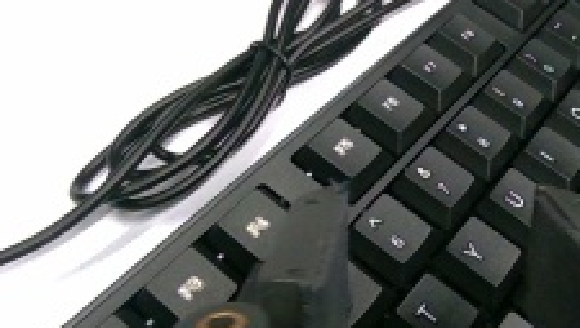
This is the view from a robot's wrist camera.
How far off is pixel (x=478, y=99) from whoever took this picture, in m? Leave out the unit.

0.149

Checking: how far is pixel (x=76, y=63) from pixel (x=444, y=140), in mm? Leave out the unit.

112

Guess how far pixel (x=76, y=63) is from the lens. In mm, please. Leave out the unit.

182

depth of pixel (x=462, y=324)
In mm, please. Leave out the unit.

112

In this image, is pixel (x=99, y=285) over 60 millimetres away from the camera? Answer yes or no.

yes

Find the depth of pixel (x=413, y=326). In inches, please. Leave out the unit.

4.4

